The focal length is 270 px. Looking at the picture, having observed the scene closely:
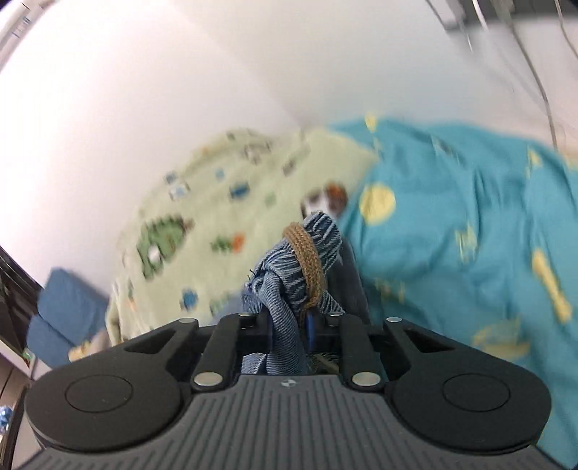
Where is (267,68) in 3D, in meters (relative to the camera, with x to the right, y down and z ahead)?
(-0.080, -0.586, 0.816)

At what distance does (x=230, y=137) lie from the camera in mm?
961

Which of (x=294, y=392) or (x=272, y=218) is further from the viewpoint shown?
(x=272, y=218)

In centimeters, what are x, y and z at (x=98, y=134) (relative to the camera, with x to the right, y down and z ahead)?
(-80.2, -41.8, 85.6)

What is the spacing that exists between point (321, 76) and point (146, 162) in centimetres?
76.3

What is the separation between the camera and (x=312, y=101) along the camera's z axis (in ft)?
2.694

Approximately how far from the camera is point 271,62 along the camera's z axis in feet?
2.468

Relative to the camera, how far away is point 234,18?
0.621 meters

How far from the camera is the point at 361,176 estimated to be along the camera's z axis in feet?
1.430

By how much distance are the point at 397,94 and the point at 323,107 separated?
361mm

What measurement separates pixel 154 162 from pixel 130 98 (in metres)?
0.303

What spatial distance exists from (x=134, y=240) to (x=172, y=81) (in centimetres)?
67.6

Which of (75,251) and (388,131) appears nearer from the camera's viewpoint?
(388,131)

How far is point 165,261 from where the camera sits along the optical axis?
1.952 ft

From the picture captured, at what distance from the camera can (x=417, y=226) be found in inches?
12.55

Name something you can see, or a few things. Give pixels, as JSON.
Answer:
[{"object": "blue denim-like cloth", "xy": [289, 260]}]

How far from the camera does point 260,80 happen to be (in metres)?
0.956

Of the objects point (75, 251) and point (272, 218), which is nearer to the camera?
point (272, 218)
